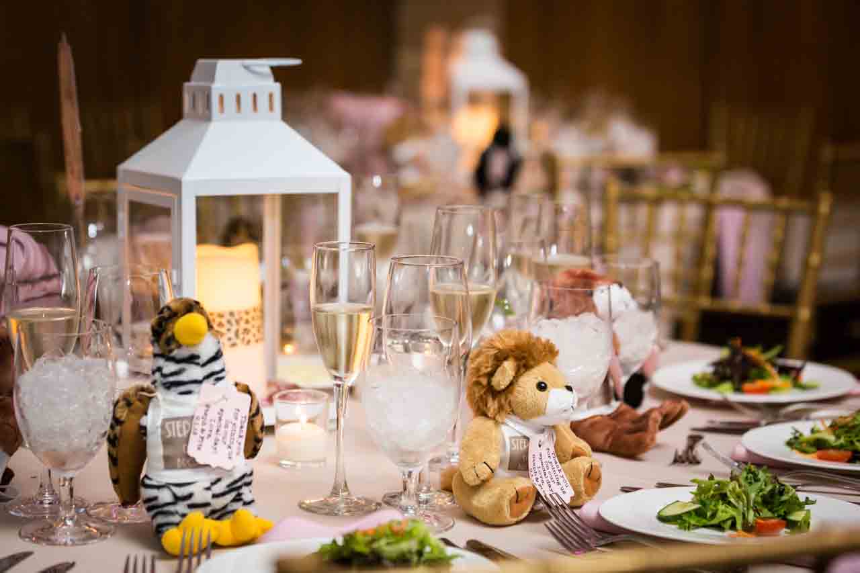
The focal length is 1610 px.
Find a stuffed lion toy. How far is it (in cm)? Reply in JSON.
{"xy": [510, 426], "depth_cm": 135.1}
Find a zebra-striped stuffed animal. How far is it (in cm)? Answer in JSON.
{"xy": [169, 426], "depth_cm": 125.8}
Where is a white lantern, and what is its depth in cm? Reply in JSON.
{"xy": [228, 167], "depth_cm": 152.4}
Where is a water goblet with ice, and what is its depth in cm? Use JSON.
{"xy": [65, 419], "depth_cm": 123.7}
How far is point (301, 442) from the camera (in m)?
1.479
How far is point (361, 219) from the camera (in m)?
2.005
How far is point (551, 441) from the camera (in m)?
1.373
